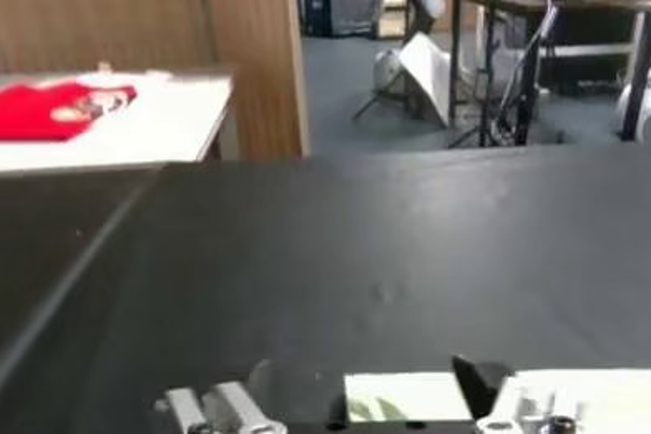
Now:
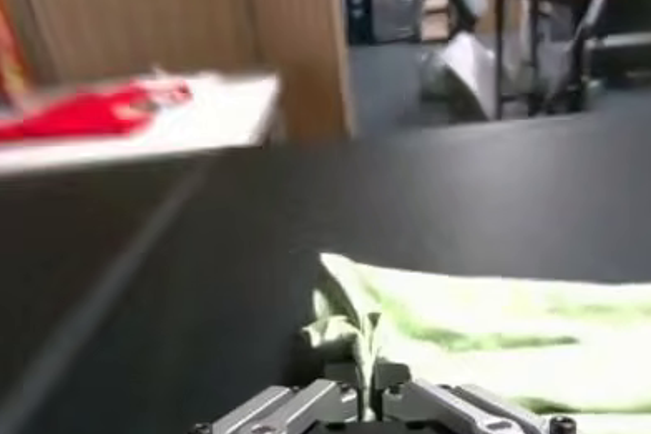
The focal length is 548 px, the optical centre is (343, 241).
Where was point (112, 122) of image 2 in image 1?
[50, 124]
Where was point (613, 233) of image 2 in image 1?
[561, 280]
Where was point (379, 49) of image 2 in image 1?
[336, 42]
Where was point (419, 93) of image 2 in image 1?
[373, 92]
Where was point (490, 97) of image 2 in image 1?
[444, 100]
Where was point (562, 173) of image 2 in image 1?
[513, 210]
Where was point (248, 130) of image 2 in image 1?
[197, 139]
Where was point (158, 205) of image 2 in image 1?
[96, 226]
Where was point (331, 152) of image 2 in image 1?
[282, 172]
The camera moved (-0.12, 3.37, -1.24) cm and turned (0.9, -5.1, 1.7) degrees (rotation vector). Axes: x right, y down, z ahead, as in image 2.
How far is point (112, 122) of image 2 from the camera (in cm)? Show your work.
In image 1: (50, 124)
Lens distortion: small
Corrected for the turn = (50, 124) rotated by (-0.9, 5.1, -1.7) degrees = (108, 145)
Shift in y = 145 − 122 = 23 px
Pixels from centre = 145 − 241 = -96 px
Depth = (focal length × move down − pixels from centre × move ahead) / shift = (548 × 3.37 − (-96) × (-1.24)) / 23 = (1846.76 − 119.04) / 23 = 1727.72 / 23 = 75.1 cm
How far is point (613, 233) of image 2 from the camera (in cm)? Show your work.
In image 1: (561, 280)
Lens distortion: small
Corrected for the turn = (561, 280) rotated by (-0.9, 5.1, -1.7) degrees = (621, 283)
Shift in y = 283 − 233 = 50 px
Pixels from centre = 283 − 241 = 42 px
Depth = (focal length × move down − pixels from centre × move ahead) / shift = (548 × 3.37 − 42 × (-1.24)) / 50 = (1846.76 − (-52.08)) / 50 = 1898.84 / 50 = 38.0 cm
